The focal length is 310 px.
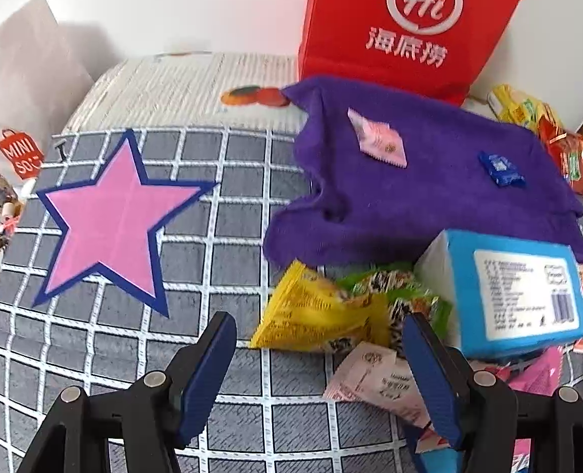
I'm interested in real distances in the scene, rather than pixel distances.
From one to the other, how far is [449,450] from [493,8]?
42.7 cm

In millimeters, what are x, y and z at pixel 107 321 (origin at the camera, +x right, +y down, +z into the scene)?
(-134, 60, 189)

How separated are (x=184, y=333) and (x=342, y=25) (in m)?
0.326

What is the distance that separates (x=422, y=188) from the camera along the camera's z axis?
0.925 ft

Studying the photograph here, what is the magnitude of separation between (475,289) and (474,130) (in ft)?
0.861

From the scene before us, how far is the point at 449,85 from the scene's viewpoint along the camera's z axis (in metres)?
0.321

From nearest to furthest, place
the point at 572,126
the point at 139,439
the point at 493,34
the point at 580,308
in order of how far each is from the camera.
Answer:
the point at 139,439
the point at 580,308
the point at 493,34
the point at 572,126

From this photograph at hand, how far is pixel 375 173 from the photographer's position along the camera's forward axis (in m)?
0.284

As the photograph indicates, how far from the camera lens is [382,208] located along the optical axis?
0.864 feet

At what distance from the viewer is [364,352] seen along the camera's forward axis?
0.171 m

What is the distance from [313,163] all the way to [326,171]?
1.8 centimetres

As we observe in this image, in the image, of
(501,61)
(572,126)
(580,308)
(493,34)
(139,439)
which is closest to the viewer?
(139,439)

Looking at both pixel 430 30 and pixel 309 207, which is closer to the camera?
pixel 309 207

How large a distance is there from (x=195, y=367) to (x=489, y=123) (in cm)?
42.4

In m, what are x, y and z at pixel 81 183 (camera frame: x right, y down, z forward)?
(-0.203, -0.050, 0.245)

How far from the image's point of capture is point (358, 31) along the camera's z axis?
27.7 centimetres

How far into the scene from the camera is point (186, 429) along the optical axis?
6.4 centimetres

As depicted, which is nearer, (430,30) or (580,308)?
(580,308)

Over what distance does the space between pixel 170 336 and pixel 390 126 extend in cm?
30.5

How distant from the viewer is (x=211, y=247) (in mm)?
231

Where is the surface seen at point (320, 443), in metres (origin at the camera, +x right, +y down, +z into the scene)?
(0.016, 0.133, 0.166)

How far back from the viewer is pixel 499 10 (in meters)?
0.215

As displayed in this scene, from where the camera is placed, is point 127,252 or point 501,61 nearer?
point 127,252
